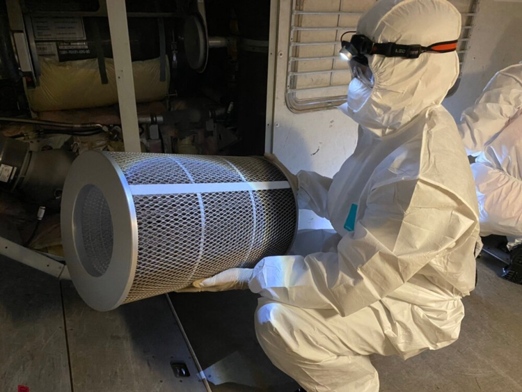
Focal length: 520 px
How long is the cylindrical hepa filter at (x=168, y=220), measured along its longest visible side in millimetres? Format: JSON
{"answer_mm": 473}

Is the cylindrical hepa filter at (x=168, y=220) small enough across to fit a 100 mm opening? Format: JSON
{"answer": false}

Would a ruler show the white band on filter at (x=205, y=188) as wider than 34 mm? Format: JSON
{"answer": false}

